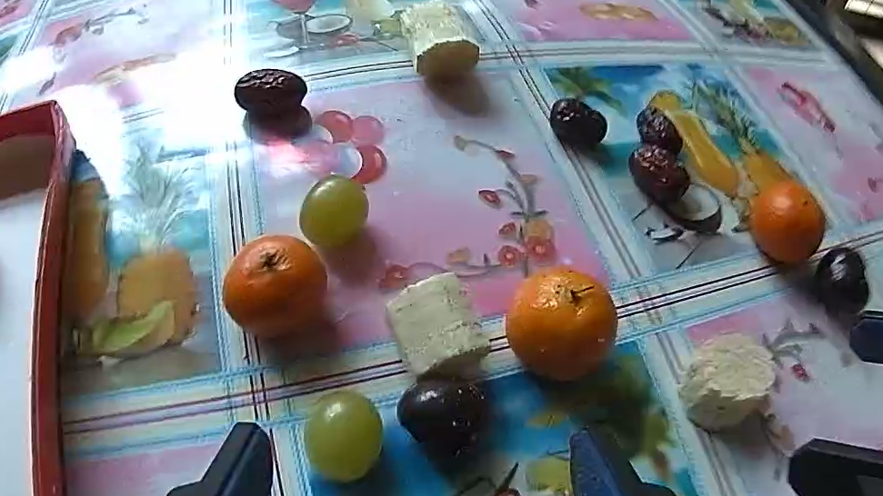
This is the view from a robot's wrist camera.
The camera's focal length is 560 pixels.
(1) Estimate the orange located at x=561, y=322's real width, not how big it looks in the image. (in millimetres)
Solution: 34
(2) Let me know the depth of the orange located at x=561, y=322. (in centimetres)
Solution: 16.2
